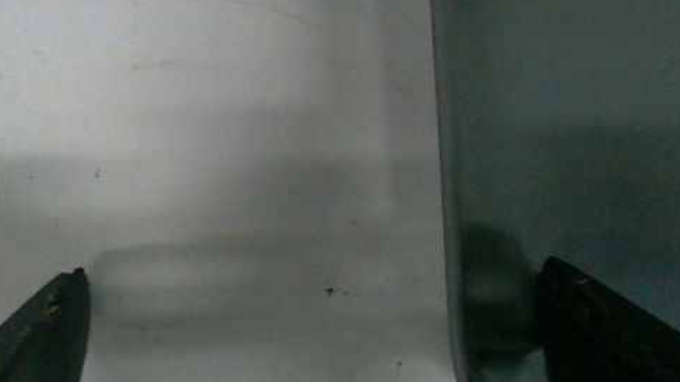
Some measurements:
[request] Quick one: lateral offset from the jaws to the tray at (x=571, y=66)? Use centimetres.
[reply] Close to 5.3cm to the right.
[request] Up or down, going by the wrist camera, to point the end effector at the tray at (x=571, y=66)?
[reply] Up, in the image.
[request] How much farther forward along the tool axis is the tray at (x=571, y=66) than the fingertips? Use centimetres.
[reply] I'd say 3.0cm.
